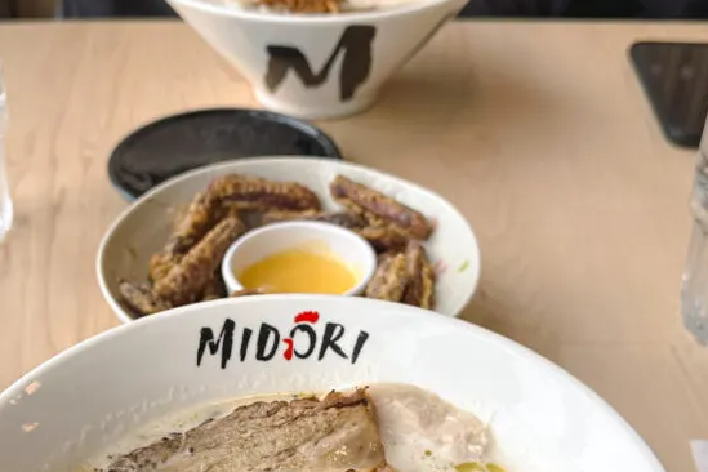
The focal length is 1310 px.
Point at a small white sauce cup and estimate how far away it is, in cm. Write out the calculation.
Position in the image: (301, 240)
Endpoints: (226, 250), (374, 250)
Size in the image = 374 - 226 = 148 px
Real size ≈ 6.3 cm
Depth = focal length × real size / size in the image = 1310 × 6.3 / 148 = 55.8 cm
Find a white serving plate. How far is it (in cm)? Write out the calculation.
Position in the image: (314, 177)
Endpoints: (114, 223), (471, 226)
Size in the image = √((471 - 114)² + (226 - 223)²) = 357 px
Real size ≈ 15.4 cm
Depth = focal length × real size / size in the image = 1310 × 15.4 / 357 = 56.5 cm
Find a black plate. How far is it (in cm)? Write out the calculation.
Position in the image: (209, 143)
Endpoints: (107, 160), (328, 136)
Size in the image = √((328 - 107)² + (160 - 136)²) = 222 px
Real size ≈ 10.8 cm
Depth = focal length × real size / size in the image = 1310 × 10.8 / 222 = 63.7 cm
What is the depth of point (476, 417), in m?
0.458
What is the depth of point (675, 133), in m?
0.662
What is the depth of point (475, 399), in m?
0.459
